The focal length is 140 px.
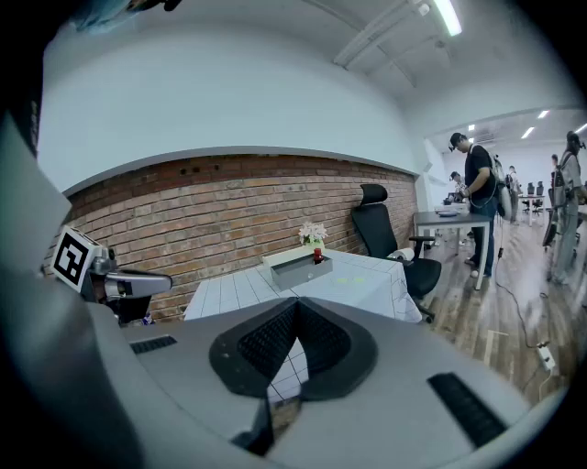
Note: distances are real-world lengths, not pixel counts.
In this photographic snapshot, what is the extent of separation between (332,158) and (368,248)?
2.632 ft

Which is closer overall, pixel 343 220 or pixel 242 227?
pixel 242 227

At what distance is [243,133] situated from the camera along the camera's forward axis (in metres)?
0.64

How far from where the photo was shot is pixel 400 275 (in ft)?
1.56

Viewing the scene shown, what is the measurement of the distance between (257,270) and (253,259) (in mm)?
100

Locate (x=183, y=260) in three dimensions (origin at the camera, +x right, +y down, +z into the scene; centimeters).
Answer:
(-62.3, 15.9, 64.2)

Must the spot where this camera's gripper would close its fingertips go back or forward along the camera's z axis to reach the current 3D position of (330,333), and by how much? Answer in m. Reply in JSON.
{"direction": "back", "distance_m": 0.039}

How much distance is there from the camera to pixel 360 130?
3.588ft

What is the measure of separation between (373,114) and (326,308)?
2.09 metres

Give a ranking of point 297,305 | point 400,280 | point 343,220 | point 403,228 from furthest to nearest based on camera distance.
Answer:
point 403,228 → point 343,220 → point 400,280 → point 297,305

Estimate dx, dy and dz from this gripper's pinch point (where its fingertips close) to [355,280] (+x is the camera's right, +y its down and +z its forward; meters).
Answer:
(0.219, 0.121, 0.353)

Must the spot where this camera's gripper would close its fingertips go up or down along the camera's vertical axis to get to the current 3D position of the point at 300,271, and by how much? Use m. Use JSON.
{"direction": "down", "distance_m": 0.095}

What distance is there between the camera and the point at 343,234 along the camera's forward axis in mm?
1156

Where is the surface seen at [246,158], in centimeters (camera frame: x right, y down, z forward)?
(-31.3, -46.8, 78.7)

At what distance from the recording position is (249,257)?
2.663 ft

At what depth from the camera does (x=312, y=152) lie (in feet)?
2.91

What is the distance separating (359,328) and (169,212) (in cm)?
92.3

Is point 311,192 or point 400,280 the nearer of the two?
point 400,280

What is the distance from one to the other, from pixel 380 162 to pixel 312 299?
1.64 meters

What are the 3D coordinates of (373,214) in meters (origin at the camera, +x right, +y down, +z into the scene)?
(0.715, -0.160, 1.178)

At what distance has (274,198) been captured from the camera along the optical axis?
88.1 cm

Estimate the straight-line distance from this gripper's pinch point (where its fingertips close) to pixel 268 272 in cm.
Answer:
62.6

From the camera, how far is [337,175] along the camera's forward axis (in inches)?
44.13

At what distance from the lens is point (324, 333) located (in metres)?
0.07

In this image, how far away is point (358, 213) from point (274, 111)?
3.232 feet

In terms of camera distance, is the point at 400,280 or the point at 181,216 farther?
the point at 181,216

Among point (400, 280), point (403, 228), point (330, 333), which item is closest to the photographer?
point (330, 333)
